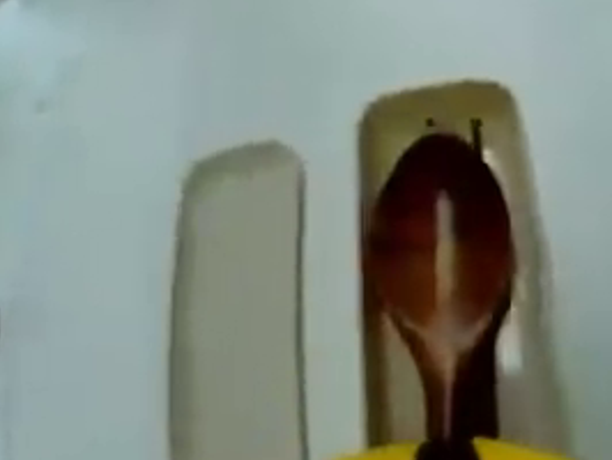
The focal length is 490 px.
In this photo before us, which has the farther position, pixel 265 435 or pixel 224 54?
pixel 224 54

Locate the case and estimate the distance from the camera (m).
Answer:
(486, 123), 0.157 m

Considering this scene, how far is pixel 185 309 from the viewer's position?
185 mm

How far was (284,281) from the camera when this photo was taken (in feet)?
0.556

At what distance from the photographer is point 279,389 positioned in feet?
0.513

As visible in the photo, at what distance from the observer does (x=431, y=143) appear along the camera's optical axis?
13.5 cm

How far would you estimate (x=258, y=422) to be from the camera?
0.156 m

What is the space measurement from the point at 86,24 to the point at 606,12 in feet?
1.207

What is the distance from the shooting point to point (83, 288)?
0.221 metres

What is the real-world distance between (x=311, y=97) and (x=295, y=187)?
0.041 m

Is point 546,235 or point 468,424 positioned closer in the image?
point 468,424

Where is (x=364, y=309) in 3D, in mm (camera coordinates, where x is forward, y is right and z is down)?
(153, 18, 25)

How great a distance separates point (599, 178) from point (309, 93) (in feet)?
0.392

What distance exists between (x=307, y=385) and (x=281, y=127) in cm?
10.2

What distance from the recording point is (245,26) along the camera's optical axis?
23.6 cm

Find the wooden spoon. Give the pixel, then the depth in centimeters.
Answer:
(438,261), 11.9 centimeters

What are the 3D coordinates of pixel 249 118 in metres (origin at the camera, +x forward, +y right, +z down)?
(0.207, -0.026, -0.048)

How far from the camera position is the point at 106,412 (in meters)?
0.190

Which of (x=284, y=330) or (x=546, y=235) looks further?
(x=284, y=330)
